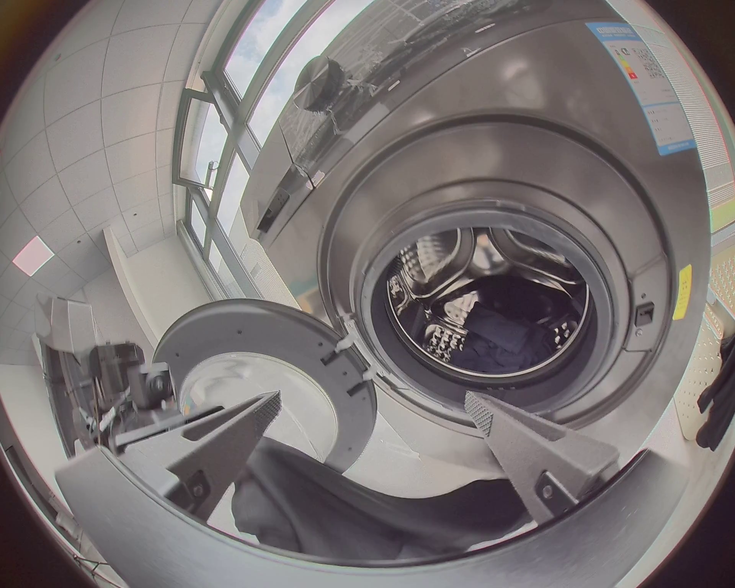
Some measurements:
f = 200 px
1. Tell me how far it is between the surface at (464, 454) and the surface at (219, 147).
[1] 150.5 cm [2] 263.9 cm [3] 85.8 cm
[2]
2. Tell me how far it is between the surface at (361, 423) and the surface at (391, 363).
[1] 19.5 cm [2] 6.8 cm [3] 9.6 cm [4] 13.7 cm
[4]
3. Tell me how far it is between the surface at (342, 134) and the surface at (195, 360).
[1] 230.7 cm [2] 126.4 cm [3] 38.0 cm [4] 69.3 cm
[3]
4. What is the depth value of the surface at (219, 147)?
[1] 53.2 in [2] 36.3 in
[1]
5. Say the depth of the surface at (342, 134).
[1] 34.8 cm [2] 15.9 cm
[2]
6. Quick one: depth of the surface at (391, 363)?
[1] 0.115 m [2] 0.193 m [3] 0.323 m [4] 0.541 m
[3]
